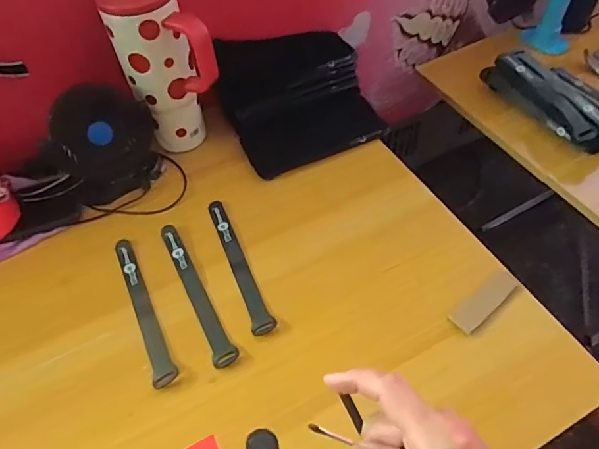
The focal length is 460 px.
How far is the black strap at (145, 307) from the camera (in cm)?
50.3
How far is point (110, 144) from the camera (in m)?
0.54
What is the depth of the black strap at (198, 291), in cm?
50.9
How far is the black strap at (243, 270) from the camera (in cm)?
53.2
